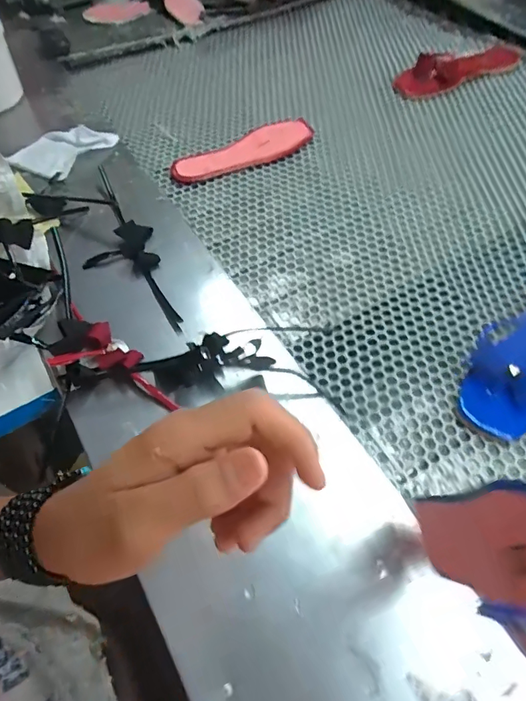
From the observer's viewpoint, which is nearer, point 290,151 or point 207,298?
point 207,298

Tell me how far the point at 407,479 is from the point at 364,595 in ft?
0.425

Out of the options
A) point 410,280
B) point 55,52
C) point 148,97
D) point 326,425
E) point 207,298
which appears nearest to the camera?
point 326,425

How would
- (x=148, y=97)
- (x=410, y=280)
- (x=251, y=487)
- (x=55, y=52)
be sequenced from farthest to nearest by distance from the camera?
(x=148, y=97) → (x=55, y=52) → (x=410, y=280) → (x=251, y=487)

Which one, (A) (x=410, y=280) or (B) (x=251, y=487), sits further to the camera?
(A) (x=410, y=280)

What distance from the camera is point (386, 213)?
0.673 metres

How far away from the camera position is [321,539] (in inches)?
16.04

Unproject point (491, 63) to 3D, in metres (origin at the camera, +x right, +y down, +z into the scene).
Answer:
(0.447, -0.566, 0.916)

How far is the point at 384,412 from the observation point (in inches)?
19.84

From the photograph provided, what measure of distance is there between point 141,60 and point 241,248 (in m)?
0.658

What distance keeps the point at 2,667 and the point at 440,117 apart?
997 mm

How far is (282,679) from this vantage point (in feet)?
1.147

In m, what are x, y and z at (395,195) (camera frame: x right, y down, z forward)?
(0.199, -0.237, 0.695)

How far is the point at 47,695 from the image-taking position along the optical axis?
349 millimetres

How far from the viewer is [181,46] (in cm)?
99.7

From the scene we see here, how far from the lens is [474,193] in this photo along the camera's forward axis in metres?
0.709

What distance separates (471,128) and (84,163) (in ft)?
2.195

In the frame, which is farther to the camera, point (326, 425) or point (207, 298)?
point (207, 298)

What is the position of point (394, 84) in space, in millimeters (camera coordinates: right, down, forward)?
(250, -512, 878)

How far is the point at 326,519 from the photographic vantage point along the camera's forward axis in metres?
0.418

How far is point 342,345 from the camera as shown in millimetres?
552

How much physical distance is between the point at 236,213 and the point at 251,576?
19.77 inches

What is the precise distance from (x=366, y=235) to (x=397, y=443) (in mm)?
315
